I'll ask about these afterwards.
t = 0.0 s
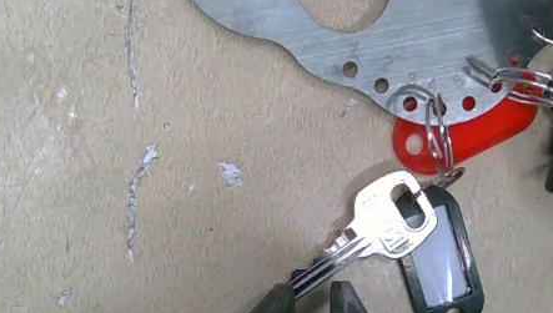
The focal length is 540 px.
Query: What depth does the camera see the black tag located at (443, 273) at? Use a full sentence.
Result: The black tag located at (443, 273) is at a depth of 0.154 meters.
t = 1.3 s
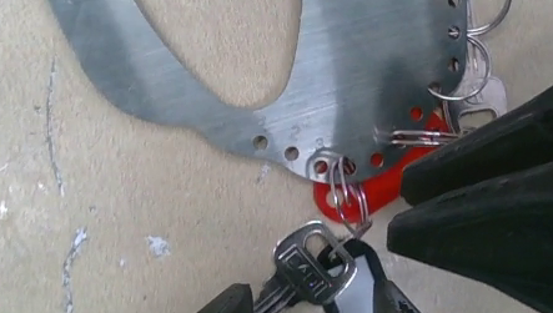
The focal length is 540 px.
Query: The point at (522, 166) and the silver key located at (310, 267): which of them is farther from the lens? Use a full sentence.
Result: In terms of distance to the camera, between the point at (522, 166) and the silver key located at (310, 267) the larger belongs to the silver key located at (310, 267).
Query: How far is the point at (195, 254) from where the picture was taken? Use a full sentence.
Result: The camera is separated from the point at (195, 254) by 0.160 meters.
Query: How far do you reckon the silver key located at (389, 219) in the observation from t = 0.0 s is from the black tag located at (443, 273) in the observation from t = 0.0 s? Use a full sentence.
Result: From the silver key located at (389, 219) in the observation from t = 0.0 s to the black tag located at (443, 273) in the observation from t = 0.0 s it is 0.025 meters.
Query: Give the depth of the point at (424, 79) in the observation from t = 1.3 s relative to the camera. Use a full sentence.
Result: Looking through the camera, the point at (424, 79) in the observation from t = 1.3 s is about 0.166 meters away.
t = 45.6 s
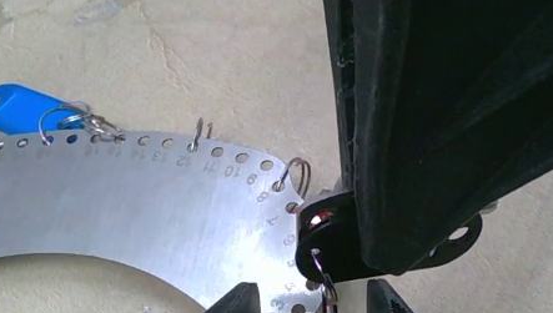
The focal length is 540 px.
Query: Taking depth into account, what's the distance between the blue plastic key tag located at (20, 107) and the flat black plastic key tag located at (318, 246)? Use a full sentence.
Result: Taking depth into account, the blue plastic key tag located at (20, 107) and the flat black plastic key tag located at (318, 246) are 0.158 meters apart.
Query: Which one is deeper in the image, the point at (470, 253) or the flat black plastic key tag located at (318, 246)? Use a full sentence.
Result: Of the two, the flat black plastic key tag located at (318, 246) and the point at (470, 253), the farther is the point at (470, 253).
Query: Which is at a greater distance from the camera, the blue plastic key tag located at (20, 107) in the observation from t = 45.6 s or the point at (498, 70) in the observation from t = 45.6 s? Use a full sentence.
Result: Looking at the blue plastic key tag located at (20, 107) in the observation from t = 45.6 s and the point at (498, 70) in the observation from t = 45.6 s, the one further back is the blue plastic key tag located at (20, 107) in the observation from t = 45.6 s.
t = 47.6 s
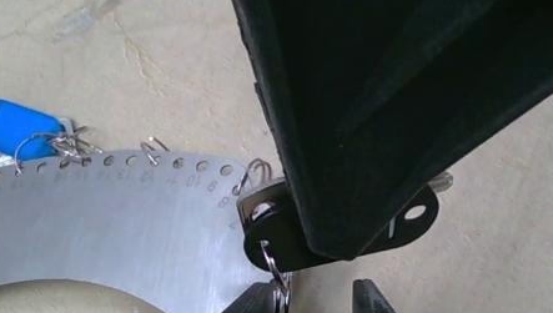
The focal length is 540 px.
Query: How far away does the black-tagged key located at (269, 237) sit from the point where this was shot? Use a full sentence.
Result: Looking through the camera, the black-tagged key located at (269, 237) is about 0.122 meters away.
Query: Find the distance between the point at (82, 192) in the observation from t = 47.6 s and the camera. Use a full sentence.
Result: The distance between the lens and the point at (82, 192) in the observation from t = 47.6 s is 0.206 meters.
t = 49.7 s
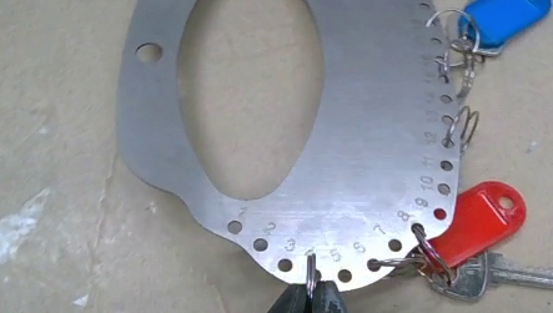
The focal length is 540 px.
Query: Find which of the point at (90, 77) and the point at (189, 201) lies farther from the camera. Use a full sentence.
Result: Of the point at (90, 77) and the point at (189, 201), the one sitting further away is the point at (90, 77).
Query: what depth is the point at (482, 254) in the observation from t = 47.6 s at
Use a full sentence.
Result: The depth at the point at (482, 254) in the observation from t = 47.6 s is 0.178 meters.
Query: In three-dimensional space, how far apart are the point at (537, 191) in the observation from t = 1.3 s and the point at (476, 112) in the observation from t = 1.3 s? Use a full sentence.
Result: The actual distance between the point at (537, 191) in the observation from t = 1.3 s and the point at (476, 112) in the observation from t = 1.3 s is close to 0.074 meters.
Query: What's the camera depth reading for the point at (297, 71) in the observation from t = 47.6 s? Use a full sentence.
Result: Measured from the camera, the point at (297, 71) in the observation from t = 47.6 s is 0.088 meters away.
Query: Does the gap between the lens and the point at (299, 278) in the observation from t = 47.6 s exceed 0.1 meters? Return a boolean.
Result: True
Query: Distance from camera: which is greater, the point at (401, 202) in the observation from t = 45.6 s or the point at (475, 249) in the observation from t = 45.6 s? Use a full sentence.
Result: For the point at (401, 202) in the observation from t = 45.6 s versus the point at (475, 249) in the observation from t = 45.6 s, the deeper object is the point at (475, 249) in the observation from t = 45.6 s.
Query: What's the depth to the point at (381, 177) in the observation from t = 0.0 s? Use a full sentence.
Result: The distance between the lens and the point at (381, 177) in the observation from t = 0.0 s is 0.151 meters.
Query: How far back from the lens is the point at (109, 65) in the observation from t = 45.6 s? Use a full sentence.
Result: The depth of the point at (109, 65) in the observation from t = 45.6 s is 0.246 meters.
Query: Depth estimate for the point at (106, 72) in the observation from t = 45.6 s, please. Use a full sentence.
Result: From where the picture was taken, the point at (106, 72) in the observation from t = 45.6 s is about 0.244 meters away.
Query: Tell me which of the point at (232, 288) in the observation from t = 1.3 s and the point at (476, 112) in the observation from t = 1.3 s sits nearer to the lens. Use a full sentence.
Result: From the camera's viewpoint, the closer of the point at (232, 288) in the observation from t = 1.3 s and the point at (476, 112) in the observation from t = 1.3 s is the point at (232, 288) in the observation from t = 1.3 s.
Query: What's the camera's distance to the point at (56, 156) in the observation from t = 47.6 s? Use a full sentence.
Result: The camera's distance to the point at (56, 156) in the observation from t = 47.6 s comes out to 0.218 meters.
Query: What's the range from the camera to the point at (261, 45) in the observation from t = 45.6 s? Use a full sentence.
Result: The depth at the point at (261, 45) in the observation from t = 45.6 s is 0.248 meters.
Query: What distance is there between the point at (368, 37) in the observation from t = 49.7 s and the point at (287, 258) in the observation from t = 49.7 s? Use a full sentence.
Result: distance from the point at (368, 37) in the observation from t = 49.7 s to the point at (287, 258) in the observation from t = 49.7 s is roughly 0.095 meters
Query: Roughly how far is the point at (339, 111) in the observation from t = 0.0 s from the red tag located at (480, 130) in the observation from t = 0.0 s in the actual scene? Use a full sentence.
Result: The direct distance between the point at (339, 111) in the observation from t = 0.0 s and the red tag located at (480, 130) in the observation from t = 0.0 s works out to 0.042 meters.
